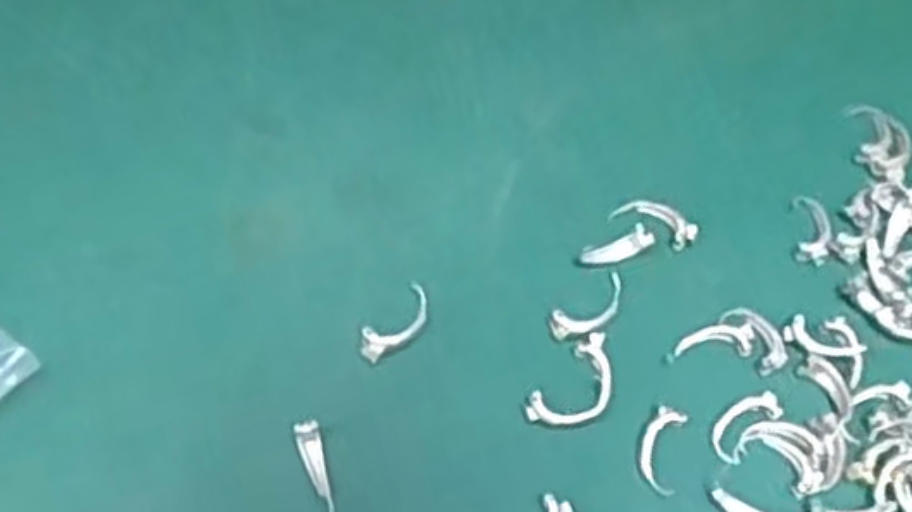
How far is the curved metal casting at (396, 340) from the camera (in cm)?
30.5
